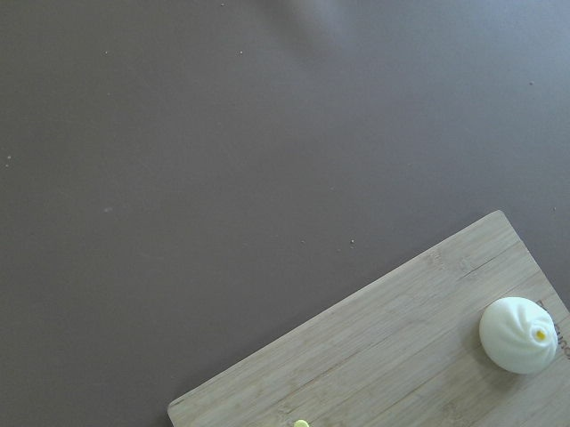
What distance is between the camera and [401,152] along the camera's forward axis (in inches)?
15.77

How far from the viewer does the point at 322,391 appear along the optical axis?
12.35 inches

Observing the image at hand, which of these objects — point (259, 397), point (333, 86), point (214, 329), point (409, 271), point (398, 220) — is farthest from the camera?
point (333, 86)

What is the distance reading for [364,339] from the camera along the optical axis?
330mm

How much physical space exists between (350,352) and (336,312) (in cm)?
3.2

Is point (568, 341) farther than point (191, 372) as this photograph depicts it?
Yes

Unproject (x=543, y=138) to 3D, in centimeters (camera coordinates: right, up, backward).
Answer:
(27.1, 8.1, -43.2)

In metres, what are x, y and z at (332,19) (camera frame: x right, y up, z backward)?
(0.050, 0.205, -0.432)

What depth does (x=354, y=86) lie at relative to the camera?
0.413m

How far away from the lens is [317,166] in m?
0.383

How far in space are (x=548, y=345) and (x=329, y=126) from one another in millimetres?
257

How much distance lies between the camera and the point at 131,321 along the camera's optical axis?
0.321 meters

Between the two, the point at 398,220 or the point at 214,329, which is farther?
the point at 398,220

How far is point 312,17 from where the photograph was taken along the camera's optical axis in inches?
16.87

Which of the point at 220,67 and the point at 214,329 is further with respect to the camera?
the point at 220,67

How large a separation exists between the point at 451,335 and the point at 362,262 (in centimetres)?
9.2

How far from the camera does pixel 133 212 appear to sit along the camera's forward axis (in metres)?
0.345

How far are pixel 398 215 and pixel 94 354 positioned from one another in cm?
27.8

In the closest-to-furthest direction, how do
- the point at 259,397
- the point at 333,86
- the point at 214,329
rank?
the point at 259,397, the point at 214,329, the point at 333,86

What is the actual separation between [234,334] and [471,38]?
400 millimetres

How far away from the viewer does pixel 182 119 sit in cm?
37.5

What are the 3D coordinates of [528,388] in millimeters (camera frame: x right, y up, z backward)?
(200, -142, -338)

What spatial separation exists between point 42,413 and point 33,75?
28.0 centimetres
